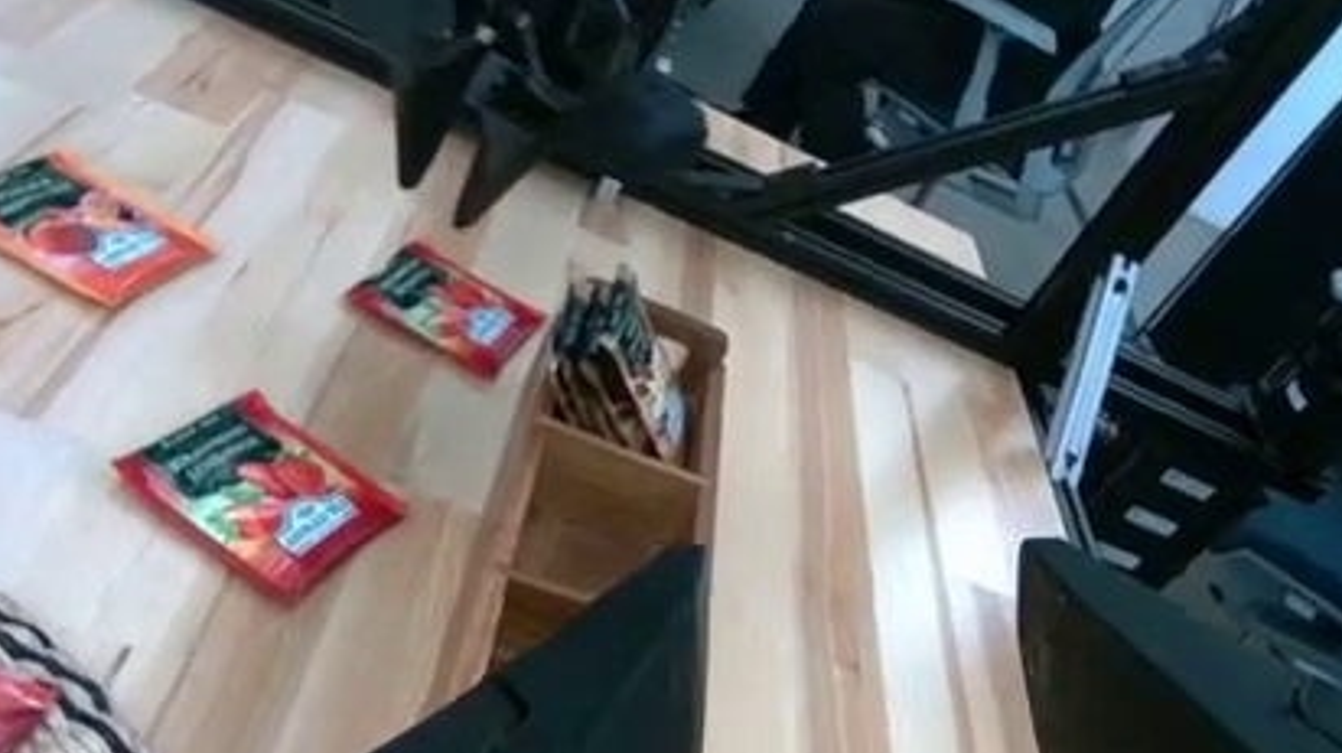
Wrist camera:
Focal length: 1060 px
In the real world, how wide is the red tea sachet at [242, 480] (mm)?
The red tea sachet at [242, 480]: about 74 mm.

